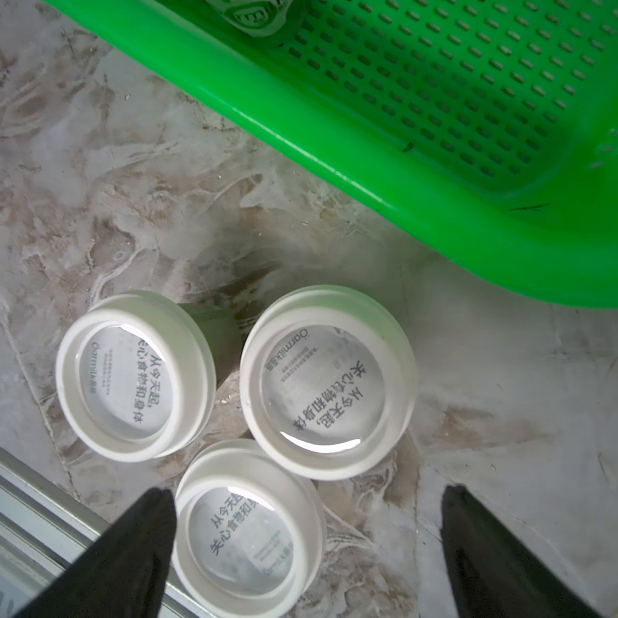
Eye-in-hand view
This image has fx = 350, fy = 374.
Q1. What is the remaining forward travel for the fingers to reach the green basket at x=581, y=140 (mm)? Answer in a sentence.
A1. The forward distance from the fingertips along the approach axis to the green basket is 116 mm.

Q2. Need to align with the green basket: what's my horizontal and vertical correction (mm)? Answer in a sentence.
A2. The end effector points straight at the green basket after shifting 126 mm to the right and 81 mm up.

